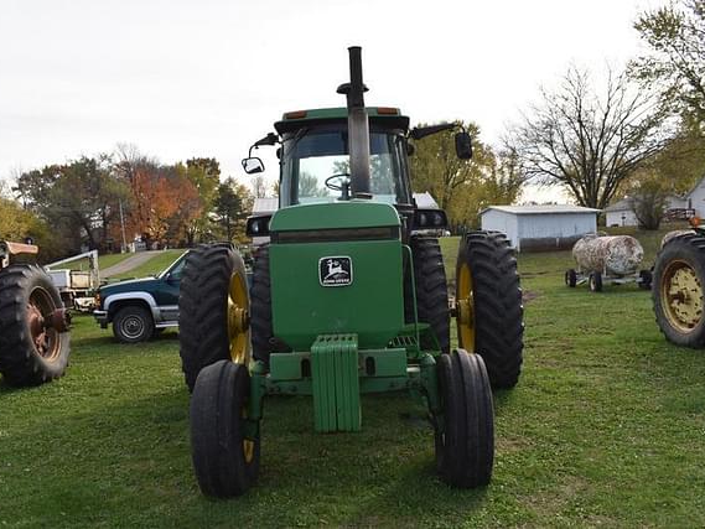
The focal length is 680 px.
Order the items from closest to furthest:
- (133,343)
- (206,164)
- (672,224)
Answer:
(133,343)
(672,224)
(206,164)

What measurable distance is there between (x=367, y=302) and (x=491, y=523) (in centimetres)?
138

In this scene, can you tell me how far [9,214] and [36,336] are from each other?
33.3 metres

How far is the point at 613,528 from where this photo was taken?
3390 mm

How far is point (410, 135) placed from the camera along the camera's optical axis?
21.2 feet

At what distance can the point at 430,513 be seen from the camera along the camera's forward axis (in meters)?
3.61

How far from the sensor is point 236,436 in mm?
3793

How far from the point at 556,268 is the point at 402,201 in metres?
24.1

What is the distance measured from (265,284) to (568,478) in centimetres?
245

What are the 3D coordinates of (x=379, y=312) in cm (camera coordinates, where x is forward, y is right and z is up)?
(405, 16, -29)

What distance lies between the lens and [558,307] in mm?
13483

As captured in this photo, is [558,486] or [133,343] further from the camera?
[133,343]

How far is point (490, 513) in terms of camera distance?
359cm

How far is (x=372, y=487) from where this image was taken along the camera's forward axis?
403cm

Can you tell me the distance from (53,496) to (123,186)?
185 ft

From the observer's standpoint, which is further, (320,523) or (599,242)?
(599,242)

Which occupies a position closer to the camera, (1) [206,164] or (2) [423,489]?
(2) [423,489]

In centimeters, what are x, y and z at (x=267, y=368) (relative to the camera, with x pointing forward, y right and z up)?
(433, -54, -66)

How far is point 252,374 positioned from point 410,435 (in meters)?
1.46

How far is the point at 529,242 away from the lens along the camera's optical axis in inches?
1371

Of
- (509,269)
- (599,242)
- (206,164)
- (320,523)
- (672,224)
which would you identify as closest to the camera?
(320,523)

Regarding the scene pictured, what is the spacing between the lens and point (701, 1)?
26.9 meters

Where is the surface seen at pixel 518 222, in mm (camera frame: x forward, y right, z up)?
(34837, 8512, 2161)
